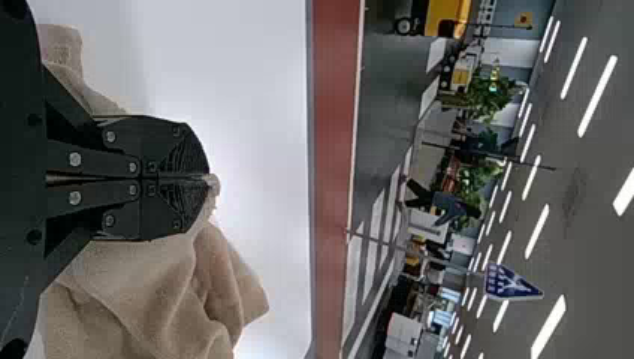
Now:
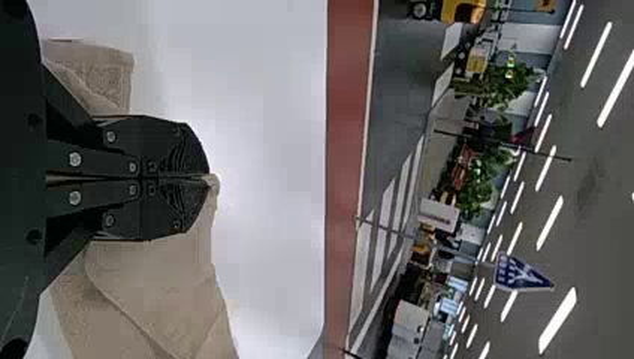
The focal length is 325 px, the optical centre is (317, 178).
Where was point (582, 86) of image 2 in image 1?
[562, 97]
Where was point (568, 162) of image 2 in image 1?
[552, 171]
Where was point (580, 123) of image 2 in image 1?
[562, 133]
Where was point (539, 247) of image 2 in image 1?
[527, 256]
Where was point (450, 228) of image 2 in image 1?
[441, 238]
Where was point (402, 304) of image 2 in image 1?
[395, 316]
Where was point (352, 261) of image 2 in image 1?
[343, 273]
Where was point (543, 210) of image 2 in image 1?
[530, 219]
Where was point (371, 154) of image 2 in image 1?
[360, 166]
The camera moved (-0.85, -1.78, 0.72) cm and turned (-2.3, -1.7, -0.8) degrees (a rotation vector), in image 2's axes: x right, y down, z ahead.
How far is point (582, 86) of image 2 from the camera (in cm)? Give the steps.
In image 1: (562, 97)
Lens distortion: small
With the camera's turn undone = (562, 97) rotated by (2.3, 1.7, 0.8) degrees = (582, 85)
Parallax in y = 85 - 86 = -1 px, too small to triangulate
Estimated depth ~ 691.8 cm
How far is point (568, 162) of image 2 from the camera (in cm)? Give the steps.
In image 1: (552, 171)
Lens distortion: small
With the camera's turn undone = (552, 171) rotated by (2.3, 1.7, 0.8) degrees = (568, 161)
Parallax in y = 161 - 162 = -1 px, too small to triangulate
Estimated depth ~ 626.9 cm
